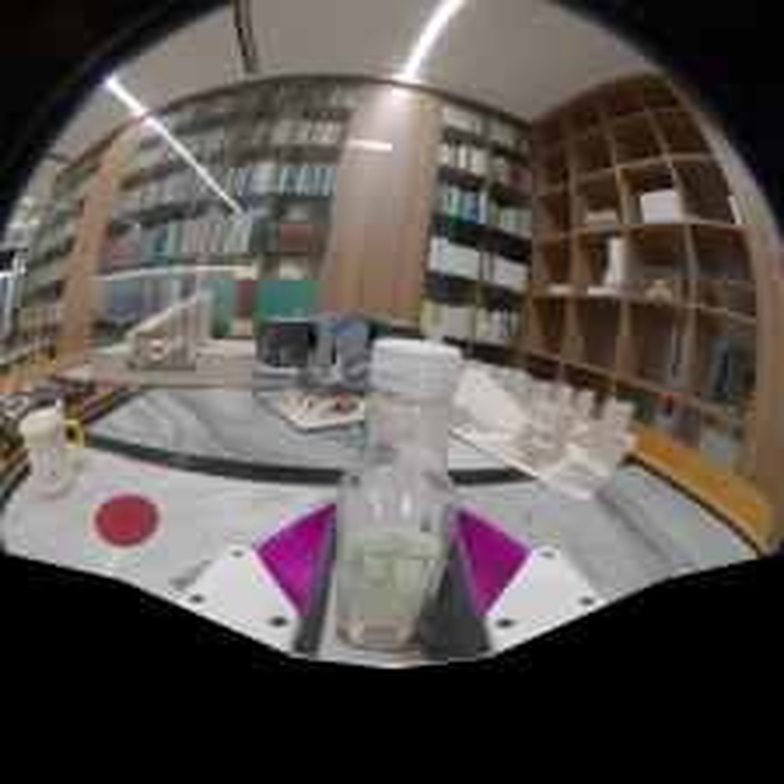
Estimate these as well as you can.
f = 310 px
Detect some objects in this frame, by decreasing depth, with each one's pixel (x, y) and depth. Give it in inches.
white architectural model: [176, 344]; 25.7 in
white architectural model: [610, 439]; 25.1 in
white architectural model: [302, 407]; 24.2 in

